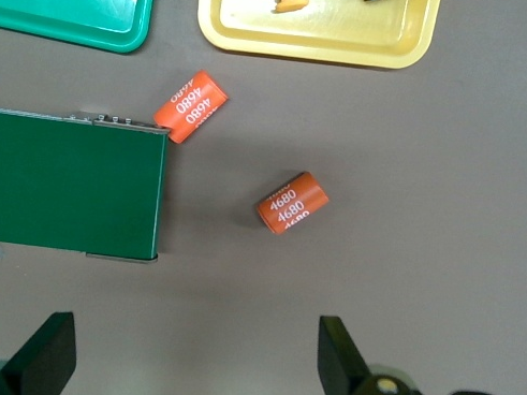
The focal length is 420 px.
Depth of the green tray located at (x=104, y=14) from the viewer? Use m. roughly 0.480 metres
What's the orange cylinder located at (x=301, y=196)'s width? Use m. roughly 0.049 metres
Range to the orange cylinder located at (x=301, y=196)? Use m. roughly 0.511 metres
What is the longest dimension of the orange cylinder located at (x=301, y=196)? Use m. roughly 0.079 metres
